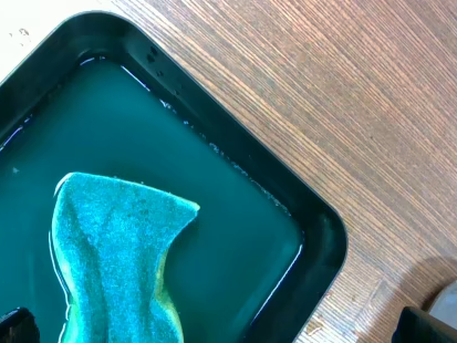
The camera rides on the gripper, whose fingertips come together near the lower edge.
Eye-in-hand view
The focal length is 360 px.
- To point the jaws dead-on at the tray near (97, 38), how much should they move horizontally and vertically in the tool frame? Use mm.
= 61 to the left, 66 up
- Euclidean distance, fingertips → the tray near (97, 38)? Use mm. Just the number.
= 157
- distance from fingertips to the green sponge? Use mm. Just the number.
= 92
